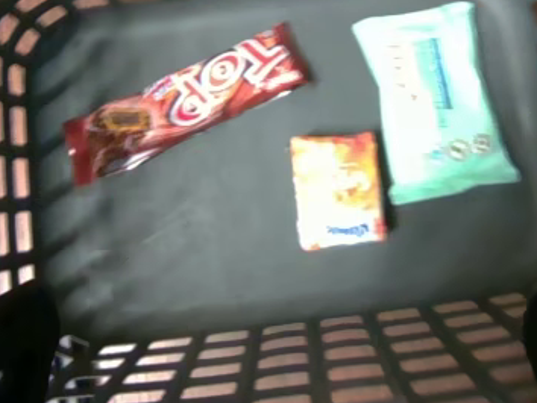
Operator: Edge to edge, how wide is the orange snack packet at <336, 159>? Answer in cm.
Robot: That'd be about 5.3 centimeters.
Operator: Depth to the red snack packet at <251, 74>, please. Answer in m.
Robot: Approximately 0.331 meters.
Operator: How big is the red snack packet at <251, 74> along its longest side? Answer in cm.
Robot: 16.7 centimeters, roughly.
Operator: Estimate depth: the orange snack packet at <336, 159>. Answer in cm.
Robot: About 31.5 centimeters.
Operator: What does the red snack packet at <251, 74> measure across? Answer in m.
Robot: Just about 0.045 meters.
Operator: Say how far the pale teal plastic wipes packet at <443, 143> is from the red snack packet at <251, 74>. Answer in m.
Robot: I'd say 0.135 meters.
